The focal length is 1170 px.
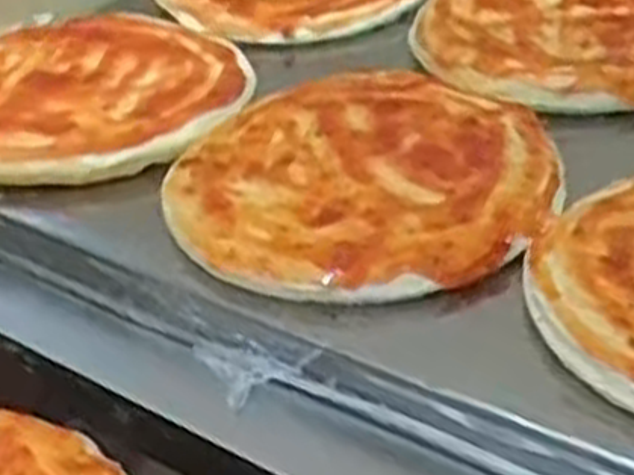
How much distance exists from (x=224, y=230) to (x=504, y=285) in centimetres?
13.6

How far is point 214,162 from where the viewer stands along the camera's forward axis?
619 mm

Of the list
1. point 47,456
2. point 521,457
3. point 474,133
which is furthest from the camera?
point 474,133

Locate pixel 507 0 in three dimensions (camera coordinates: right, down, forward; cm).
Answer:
(12.7, -15.7, 76.8)

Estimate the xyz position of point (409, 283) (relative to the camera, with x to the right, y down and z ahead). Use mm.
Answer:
(42, 21, 528)

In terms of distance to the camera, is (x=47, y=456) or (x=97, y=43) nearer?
(x=47, y=456)

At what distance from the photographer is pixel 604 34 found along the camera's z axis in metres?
0.729

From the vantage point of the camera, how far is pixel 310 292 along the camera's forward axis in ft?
1.764

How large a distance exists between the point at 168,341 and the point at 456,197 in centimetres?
16.0

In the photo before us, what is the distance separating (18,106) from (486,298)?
30.8cm

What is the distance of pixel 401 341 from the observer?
1.713 ft

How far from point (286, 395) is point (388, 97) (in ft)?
0.630

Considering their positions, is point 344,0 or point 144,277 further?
point 344,0

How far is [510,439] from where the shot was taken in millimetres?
488

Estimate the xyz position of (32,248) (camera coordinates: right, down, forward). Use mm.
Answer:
(-153, 6, 636)

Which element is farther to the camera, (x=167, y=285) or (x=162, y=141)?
(x=162, y=141)

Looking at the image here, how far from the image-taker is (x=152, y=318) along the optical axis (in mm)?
593

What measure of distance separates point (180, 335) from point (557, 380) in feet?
0.632

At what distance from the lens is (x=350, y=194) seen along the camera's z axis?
58.8cm

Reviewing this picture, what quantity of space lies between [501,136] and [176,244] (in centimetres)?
18.0

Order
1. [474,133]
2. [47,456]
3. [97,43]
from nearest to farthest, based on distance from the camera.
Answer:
[47,456] → [474,133] → [97,43]

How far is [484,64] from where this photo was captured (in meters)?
0.699

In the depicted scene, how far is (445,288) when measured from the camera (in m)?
0.534
